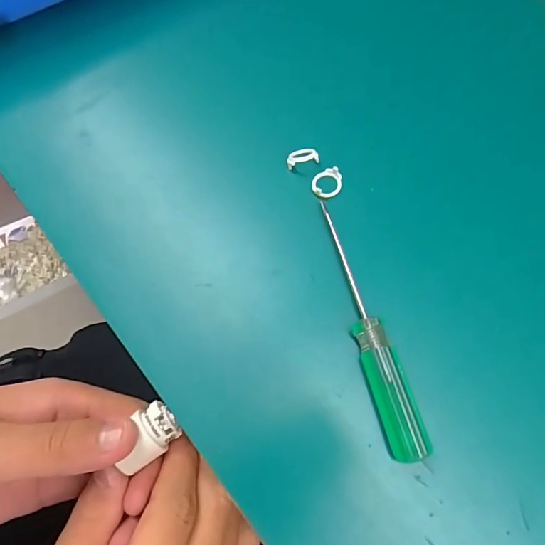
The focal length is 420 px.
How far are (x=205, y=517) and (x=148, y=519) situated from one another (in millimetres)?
25

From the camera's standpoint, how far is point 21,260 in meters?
0.90

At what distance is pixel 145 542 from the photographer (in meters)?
0.16

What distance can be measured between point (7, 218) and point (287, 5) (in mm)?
928

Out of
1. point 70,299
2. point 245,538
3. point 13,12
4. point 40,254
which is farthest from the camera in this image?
point 40,254

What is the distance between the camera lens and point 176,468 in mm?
183

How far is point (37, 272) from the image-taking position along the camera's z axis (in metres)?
0.90

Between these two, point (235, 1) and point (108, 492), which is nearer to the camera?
point (108, 492)

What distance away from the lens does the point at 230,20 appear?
1.064ft

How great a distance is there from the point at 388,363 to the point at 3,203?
1051 mm

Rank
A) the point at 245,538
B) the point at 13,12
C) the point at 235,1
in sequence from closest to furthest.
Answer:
1. the point at 245,538
2. the point at 13,12
3. the point at 235,1

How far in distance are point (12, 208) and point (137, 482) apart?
1.00 m

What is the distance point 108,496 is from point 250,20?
0.32 meters

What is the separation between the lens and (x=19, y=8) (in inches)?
10.39

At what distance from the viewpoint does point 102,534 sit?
0.570ft

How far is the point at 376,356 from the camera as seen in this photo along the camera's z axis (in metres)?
0.17

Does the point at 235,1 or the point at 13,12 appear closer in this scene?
the point at 13,12

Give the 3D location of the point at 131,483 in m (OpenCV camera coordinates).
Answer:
(-0.059, 0.089, 0.179)

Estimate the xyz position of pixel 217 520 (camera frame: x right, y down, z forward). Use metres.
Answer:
(-0.024, 0.106, 0.181)

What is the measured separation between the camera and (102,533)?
0.17 metres

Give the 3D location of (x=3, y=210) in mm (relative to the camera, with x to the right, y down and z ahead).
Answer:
(-618, -143, 977)

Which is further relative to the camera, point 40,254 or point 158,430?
point 40,254

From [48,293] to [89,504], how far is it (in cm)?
45.7
